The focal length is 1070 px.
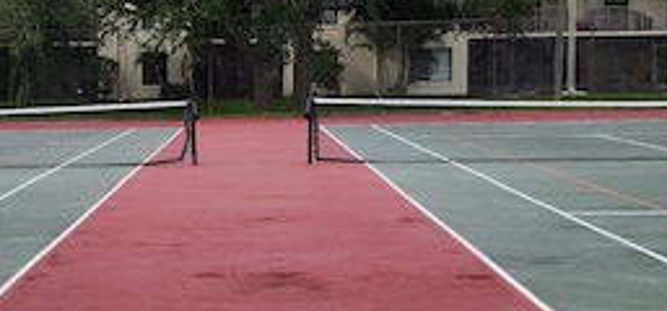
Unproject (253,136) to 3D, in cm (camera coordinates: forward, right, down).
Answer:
(2850, -216, -52)

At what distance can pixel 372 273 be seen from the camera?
9.58 meters

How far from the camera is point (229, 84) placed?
48114mm

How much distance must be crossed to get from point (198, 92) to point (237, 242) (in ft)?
119

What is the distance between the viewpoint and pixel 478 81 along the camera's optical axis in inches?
1953

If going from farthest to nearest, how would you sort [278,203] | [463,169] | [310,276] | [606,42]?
[606,42] > [463,169] > [278,203] > [310,276]

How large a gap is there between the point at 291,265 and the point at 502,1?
31.8 meters

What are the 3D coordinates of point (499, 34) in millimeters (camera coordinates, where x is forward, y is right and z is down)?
(43024, 6342, -4712)

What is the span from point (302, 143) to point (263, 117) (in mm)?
12441

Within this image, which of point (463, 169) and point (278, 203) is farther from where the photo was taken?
point (463, 169)

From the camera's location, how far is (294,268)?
975 centimetres

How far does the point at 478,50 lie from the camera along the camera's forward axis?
161 feet

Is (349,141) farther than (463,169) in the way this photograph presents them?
Yes

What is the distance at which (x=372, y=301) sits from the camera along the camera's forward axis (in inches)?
332

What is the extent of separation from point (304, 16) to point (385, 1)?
5212 millimetres

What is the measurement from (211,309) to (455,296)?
77.2 inches

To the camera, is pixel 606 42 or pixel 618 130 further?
pixel 606 42

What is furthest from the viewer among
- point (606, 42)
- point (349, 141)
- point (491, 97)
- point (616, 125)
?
point (606, 42)

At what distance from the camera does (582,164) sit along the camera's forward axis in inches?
795

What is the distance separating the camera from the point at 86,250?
34.8 ft

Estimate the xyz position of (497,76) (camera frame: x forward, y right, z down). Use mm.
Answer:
(44649, 6476, -3211)

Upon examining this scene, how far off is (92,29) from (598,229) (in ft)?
98.3

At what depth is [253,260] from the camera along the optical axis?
33.1 ft
